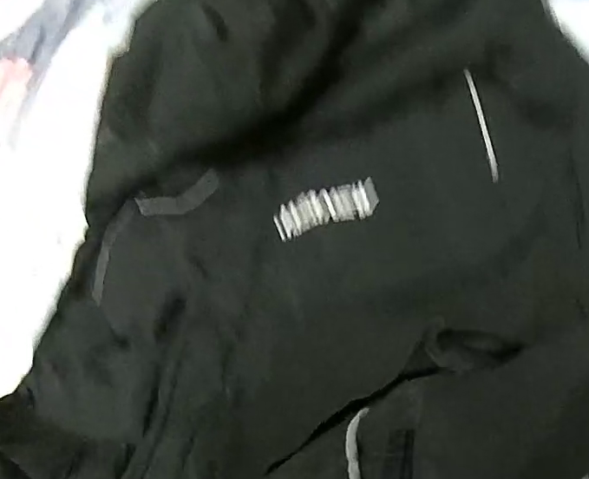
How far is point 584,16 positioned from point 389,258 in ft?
0.592

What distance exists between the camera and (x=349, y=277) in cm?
27.4

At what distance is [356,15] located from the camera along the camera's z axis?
32.6 centimetres

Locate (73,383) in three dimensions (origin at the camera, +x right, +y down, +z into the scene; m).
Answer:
(-0.190, 0.109, 0.405)

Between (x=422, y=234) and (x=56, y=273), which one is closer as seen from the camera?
(x=422, y=234)

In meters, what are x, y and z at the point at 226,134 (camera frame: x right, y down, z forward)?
(-0.047, -0.070, 0.353)

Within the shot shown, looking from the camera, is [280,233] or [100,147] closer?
[280,233]

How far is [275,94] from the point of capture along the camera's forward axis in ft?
1.084

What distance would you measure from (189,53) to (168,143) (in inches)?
2.60

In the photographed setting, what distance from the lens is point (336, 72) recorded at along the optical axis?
33.1cm

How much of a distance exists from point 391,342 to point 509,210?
0.083 meters

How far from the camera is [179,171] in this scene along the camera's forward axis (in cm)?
41.2

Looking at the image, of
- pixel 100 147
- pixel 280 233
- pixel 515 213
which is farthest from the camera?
pixel 100 147

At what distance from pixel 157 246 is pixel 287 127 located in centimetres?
13.8

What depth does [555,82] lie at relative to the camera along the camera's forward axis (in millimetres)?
233

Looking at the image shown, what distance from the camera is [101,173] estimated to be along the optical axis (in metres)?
0.466

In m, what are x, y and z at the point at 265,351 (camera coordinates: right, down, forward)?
(-0.018, 0.062, 0.297)

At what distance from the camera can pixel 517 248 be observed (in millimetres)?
222

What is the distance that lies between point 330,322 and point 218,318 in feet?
0.294

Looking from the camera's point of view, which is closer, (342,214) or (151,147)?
(342,214)

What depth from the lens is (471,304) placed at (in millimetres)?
227

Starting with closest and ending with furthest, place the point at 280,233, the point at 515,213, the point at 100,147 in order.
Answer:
the point at 515,213
the point at 280,233
the point at 100,147

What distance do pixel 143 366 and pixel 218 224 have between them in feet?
0.369
